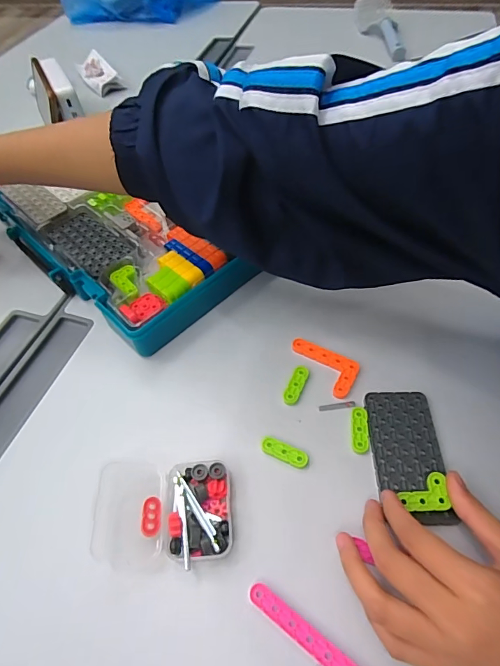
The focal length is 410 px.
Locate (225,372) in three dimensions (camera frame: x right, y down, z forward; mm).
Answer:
(-22, 36, 371)

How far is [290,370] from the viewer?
1.197ft

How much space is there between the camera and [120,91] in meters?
0.72

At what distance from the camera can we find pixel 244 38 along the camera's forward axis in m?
0.81

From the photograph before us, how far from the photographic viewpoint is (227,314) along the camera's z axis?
40.3 cm

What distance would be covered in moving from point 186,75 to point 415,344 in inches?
11.33

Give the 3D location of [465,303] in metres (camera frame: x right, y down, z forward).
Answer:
(0.208, -0.029, 0.398)

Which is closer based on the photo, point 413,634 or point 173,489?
point 413,634

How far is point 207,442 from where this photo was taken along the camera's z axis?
33.0 cm

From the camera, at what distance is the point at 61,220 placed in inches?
17.82

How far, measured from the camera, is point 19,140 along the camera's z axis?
343 mm

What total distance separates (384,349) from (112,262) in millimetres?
277

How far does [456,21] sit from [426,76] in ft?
2.84

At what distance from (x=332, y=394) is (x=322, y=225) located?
0.463 feet

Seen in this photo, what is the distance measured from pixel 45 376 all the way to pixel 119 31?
0.91 meters

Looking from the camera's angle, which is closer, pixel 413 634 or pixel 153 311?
pixel 413 634

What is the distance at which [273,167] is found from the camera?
0.27 metres

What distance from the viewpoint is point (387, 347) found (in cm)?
37.5

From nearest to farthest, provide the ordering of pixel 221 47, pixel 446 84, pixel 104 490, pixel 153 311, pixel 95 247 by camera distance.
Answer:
pixel 446 84 → pixel 104 490 → pixel 153 311 → pixel 95 247 → pixel 221 47

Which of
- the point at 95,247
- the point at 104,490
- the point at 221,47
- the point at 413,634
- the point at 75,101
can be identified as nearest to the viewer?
the point at 413,634

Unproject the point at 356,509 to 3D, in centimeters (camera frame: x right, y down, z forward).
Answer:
(7.7, 12.7, 29.6)

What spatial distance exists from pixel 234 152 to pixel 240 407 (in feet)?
0.65

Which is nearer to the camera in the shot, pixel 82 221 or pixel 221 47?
pixel 82 221
